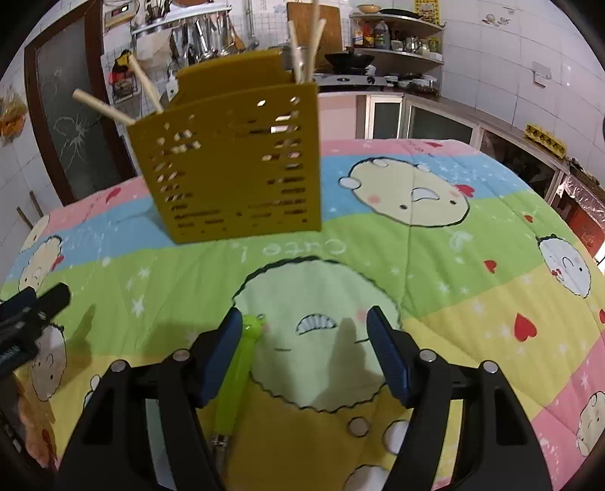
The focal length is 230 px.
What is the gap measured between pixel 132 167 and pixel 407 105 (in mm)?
1816

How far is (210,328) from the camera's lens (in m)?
0.14

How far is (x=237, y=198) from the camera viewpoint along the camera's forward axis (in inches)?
7.29

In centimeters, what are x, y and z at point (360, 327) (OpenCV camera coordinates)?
(3.7, 5.1, 14.1)

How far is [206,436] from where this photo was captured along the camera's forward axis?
0.299ft

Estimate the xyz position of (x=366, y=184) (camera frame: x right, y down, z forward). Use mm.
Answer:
(73, -73, 255)

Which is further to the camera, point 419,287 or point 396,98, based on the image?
point 396,98

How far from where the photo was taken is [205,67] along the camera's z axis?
0.16m

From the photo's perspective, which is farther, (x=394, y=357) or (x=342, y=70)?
(x=342, y=70)

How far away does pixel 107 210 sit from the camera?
0.27 meters

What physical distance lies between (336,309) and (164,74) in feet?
5.08

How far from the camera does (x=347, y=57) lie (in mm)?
1004

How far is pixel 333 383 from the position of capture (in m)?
0.12

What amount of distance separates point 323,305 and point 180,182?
149 mm

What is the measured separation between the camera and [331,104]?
3.504 ft

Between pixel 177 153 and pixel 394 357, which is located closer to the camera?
pixel 394 357

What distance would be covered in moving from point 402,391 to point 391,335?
1.13 inches
